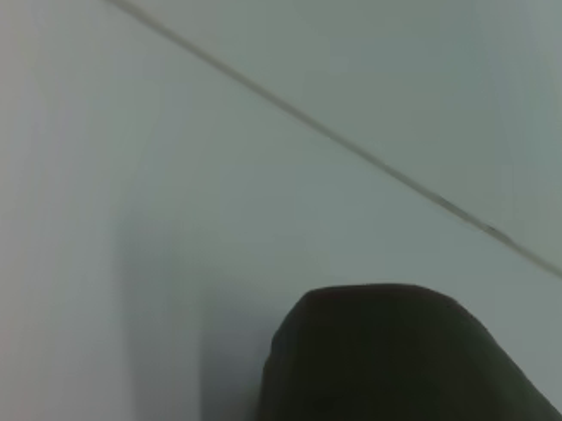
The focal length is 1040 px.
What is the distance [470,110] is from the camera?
1.470ft

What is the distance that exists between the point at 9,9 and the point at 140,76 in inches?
1.57

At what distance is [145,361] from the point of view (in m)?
0.229

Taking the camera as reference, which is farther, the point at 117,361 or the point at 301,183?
the point at 301,183

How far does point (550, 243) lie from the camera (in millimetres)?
435

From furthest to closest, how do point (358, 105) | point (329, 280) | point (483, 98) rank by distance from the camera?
point (483, 98) > point (358, 105) > point (329, 280)

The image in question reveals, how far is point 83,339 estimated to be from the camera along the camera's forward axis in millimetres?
220

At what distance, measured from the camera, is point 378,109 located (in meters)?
0.384

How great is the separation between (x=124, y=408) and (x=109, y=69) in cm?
9.9

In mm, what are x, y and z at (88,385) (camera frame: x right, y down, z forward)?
(-39, 35, 214)

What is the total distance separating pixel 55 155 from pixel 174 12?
88 mm

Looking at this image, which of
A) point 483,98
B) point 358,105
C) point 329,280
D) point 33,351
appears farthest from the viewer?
point 483,98

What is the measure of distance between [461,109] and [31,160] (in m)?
0.247

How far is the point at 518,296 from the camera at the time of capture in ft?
1.259

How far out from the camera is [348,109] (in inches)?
14.41

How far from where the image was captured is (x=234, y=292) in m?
0.264

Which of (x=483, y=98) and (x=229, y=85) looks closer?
(x=229, y=85)

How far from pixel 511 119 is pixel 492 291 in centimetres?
13.4

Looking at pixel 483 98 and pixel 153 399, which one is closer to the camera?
pixel 153 399

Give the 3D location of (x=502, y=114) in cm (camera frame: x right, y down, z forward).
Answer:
(10.1, -4.4, 47.5)

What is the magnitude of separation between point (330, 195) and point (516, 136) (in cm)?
17.6

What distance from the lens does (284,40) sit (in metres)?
0.358

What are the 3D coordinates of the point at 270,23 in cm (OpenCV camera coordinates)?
(-0.4, -6.4, 35.8)
